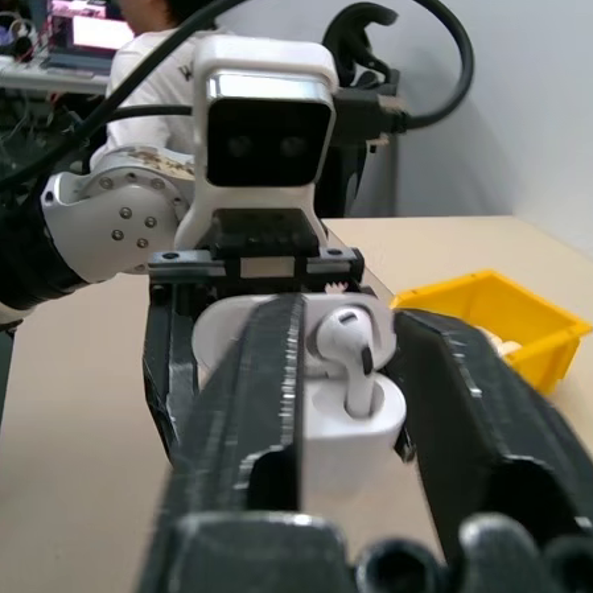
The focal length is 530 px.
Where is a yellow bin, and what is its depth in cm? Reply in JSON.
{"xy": [490, 303], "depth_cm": 53.3}
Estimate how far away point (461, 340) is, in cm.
7.7
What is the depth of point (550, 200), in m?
0.874
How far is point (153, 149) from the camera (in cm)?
26.1
